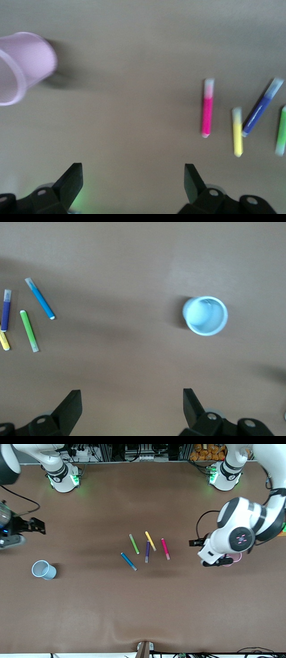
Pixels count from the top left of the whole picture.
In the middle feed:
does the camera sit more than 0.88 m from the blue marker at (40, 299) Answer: Nope
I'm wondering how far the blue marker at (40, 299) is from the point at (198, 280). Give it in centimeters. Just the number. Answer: 44.2
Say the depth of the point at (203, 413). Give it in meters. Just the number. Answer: 0.110
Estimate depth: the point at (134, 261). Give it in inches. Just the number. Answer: 18.1
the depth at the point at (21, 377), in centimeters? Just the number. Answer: 57.5
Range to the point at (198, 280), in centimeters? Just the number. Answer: 45.8
